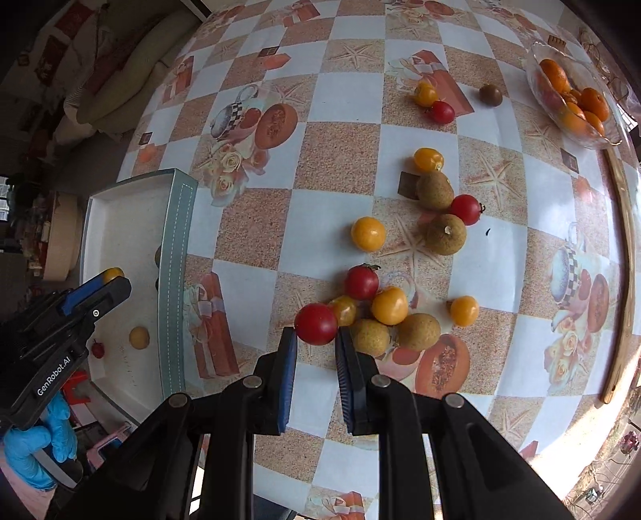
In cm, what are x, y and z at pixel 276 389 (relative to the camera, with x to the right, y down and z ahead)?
(-1.3, 4.0, 7.6)

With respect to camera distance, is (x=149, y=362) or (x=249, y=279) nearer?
(x=249, y=279)

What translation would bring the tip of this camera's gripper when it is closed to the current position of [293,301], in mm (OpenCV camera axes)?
(-17, -15, 56)

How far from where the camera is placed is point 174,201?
189 mm

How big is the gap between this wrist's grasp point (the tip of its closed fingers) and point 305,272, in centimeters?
6.5

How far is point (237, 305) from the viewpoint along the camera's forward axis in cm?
19.9

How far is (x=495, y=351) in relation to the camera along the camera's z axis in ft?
0.457

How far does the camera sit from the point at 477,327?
145 mm

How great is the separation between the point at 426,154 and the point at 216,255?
0.188m

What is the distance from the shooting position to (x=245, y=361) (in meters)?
0.196

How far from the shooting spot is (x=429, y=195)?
0.464 ft

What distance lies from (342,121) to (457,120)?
99mm

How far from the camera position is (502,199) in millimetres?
141

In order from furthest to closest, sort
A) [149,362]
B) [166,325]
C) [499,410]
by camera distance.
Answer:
[149,362] > [166,325] > [499,410]

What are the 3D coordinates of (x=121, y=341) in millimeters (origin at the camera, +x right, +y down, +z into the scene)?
(-255, 91, 243)

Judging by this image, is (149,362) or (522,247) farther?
(149,362)

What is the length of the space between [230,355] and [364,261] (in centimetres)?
13.9

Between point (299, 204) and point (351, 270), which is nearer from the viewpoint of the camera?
point (351, 270)

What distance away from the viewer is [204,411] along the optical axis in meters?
0.066

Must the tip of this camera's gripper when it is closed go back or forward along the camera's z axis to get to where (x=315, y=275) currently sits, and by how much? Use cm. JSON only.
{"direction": "forward", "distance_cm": 5.1}

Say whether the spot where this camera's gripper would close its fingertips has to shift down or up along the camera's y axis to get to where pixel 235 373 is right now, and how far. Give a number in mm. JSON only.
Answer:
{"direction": "down", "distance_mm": 52}

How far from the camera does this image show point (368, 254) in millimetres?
170

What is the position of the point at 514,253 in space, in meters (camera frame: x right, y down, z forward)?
(0.147, -0.014, 0.137)

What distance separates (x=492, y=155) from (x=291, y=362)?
8.06 inches

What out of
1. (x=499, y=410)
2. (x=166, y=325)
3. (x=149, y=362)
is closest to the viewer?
(x=499, y=410)

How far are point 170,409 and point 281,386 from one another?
0.129 ft

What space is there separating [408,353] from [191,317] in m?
0.193
